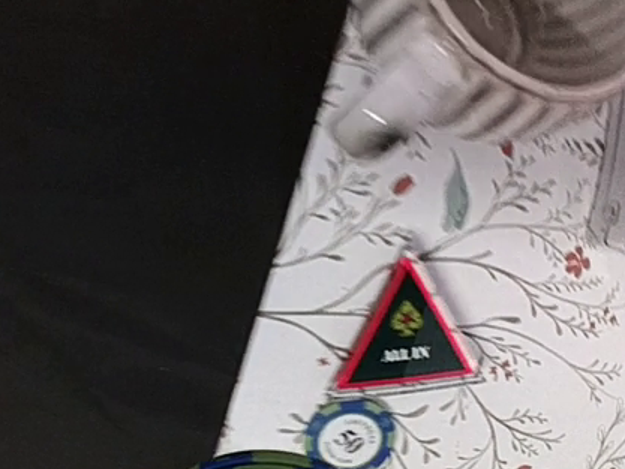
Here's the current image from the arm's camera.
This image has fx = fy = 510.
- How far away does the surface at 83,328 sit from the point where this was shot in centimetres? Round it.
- From the lens, the surface at 83,328 is about 19 centimetres away.
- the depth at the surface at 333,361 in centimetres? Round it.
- Along the camera's viewing axis, the surface at 333,361 is 20 centimetres out.
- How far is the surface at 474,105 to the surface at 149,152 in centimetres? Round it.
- Between the surface at 474,105 and the surface at 149,152, the distance is 12 centimetres.
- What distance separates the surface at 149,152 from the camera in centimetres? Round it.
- The surface at 149,152 sits 18 centimetres from the camera.
